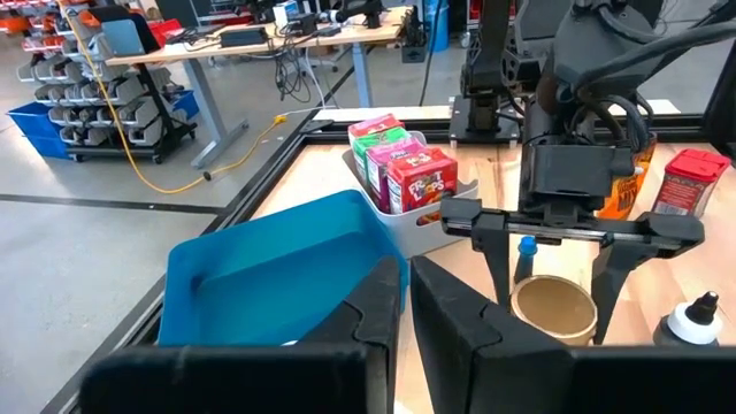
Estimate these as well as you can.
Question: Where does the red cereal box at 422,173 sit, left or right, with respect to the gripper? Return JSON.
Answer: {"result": "right"}

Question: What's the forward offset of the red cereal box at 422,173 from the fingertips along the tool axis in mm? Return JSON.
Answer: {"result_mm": 315}

